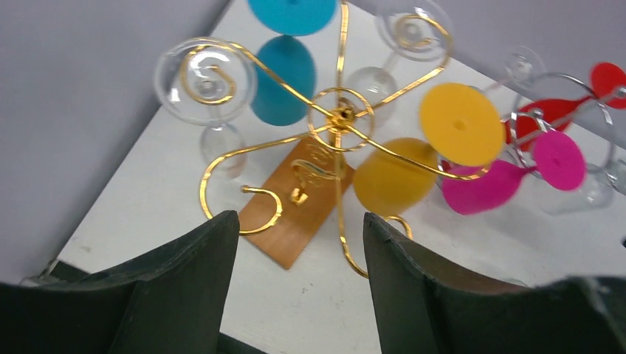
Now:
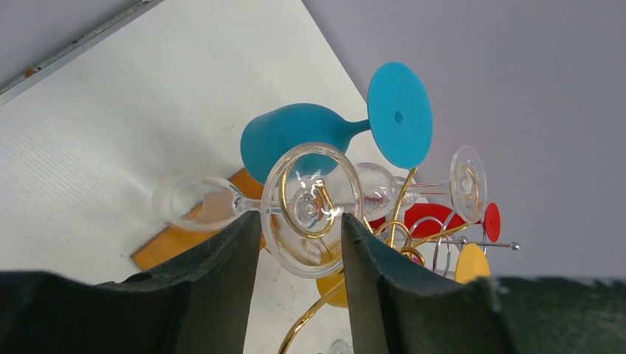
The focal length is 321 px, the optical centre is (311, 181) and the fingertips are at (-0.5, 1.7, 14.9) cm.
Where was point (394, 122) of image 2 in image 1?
[286, 5]
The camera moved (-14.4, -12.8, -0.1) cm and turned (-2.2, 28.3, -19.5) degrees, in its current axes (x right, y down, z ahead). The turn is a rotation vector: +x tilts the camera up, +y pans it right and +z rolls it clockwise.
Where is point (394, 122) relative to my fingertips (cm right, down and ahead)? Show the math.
Same point in image 1: (286, 5)
Lens distortion: small
Without the rotation = (286, 5) rotated by (2.2, -28.3, 19.5) degrees = (185, -62)
Disparity in x = 185 - 394 = -209 px
Pixels from centre = 185 - 311 = -126 px
Depth = (focal length * move right - pixels from centre * move ahead) / disparity = (321 * (-14.4) - (-126) * (-0.1)) / (-209) = (-4622.4 - 12.6) / (-209) = -4635 / (-209) = 22.2 cm
Right of the camera = (x - centre x) * depth / focal length = (394 - 311) * 22.2 / 321 = 5.7 cm
Down from the camera = (y - centre y) * depth / focal length = (122 - 181) * 22.2 / 321 = -4.1 cm
From the fingertips = (right, down, depth) - fingertips = (5.7, -4.1, 22.2) - (-0.5, 1.7, 14.9) = (6.2, -5.8, 7.3) cm
Between the fingers? no
